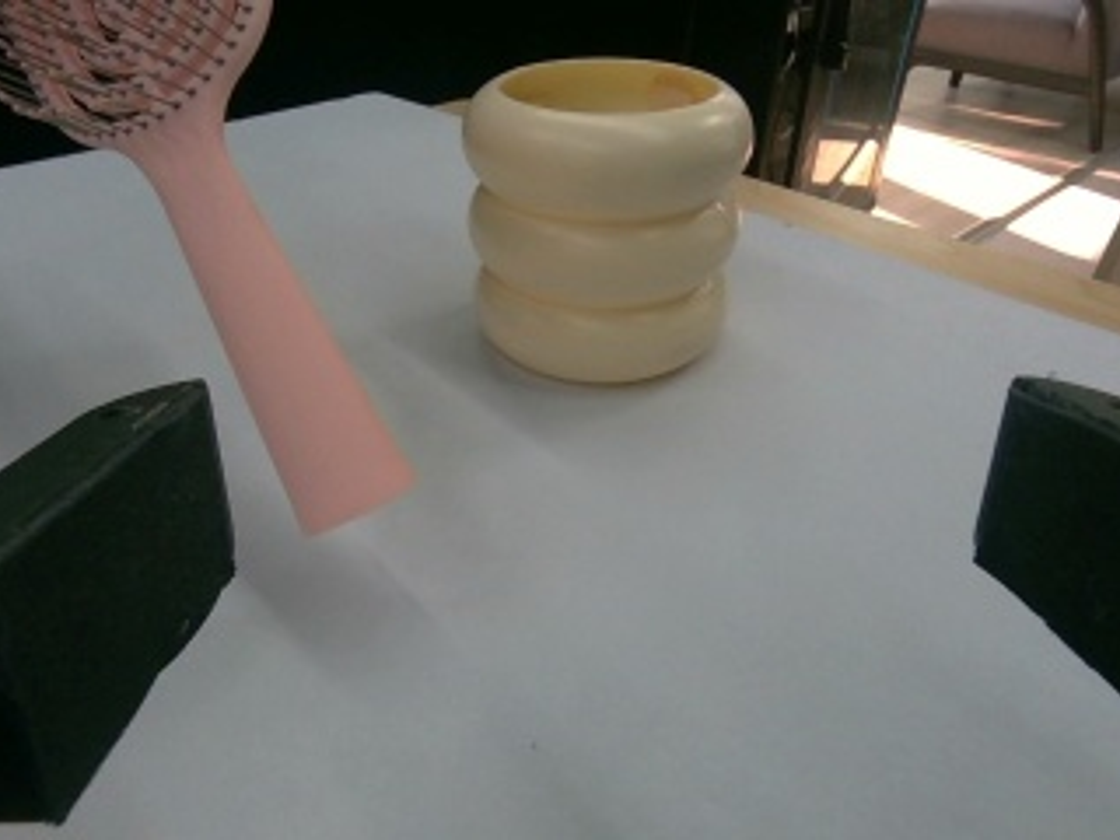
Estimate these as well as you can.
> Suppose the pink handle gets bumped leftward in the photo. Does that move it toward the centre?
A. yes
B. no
B
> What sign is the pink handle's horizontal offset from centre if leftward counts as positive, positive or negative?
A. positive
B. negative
A
